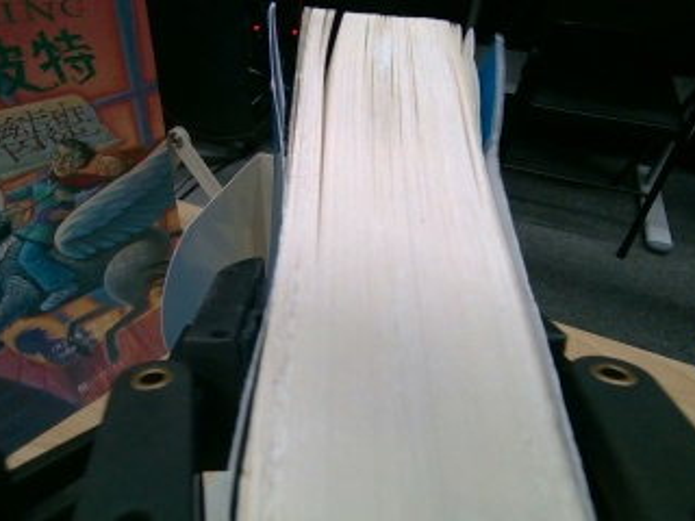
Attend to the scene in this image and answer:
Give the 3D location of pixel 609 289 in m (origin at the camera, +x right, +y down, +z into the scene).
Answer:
(0.745, 0.084, 1.404)

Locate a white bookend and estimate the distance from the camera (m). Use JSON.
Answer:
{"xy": [216, 250], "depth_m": 0.225}

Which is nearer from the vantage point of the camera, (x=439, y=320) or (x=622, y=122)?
(x=439, y=320)

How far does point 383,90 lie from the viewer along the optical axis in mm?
117

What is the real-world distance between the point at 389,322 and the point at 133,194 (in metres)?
0.24

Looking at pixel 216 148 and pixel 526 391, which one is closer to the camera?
pixel 526 391

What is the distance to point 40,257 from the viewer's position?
241mm

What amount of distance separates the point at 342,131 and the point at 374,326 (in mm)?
48

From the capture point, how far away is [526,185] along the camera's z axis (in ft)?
5.86

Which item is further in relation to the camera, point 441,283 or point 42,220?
point 42,220

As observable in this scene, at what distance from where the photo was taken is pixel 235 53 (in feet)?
4.92

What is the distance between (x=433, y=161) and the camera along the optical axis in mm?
98

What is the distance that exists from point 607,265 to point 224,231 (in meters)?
1.50

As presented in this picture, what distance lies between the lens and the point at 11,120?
0.670 ft

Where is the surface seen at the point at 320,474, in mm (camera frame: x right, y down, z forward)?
(-3, 27, 59)

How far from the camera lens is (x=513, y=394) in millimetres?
69

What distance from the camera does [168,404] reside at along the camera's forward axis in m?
0.06

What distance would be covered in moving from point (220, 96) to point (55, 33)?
1.52m
